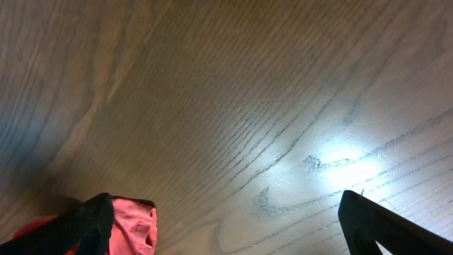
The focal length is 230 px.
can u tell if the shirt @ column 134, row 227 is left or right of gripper Left
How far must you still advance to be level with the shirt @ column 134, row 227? Approximately 13.9 cm
